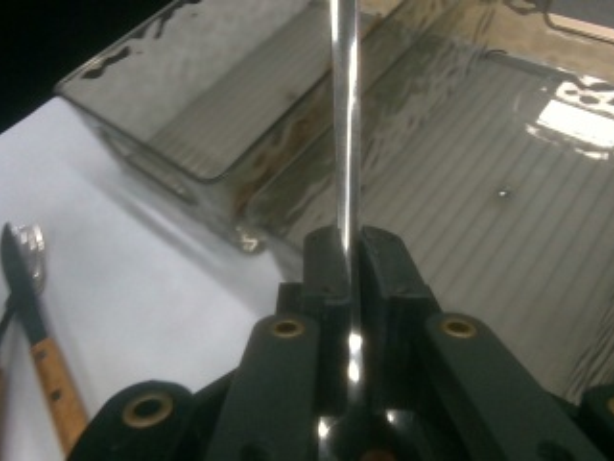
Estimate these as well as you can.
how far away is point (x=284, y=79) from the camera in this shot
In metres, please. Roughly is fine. 0.35 metres
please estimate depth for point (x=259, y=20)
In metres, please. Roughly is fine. 0.37 metres
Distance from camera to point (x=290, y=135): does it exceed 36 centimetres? No
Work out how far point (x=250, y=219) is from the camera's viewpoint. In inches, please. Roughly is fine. 7 inches
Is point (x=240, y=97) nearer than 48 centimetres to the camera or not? Yes
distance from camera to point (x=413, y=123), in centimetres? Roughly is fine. 29 centimetres
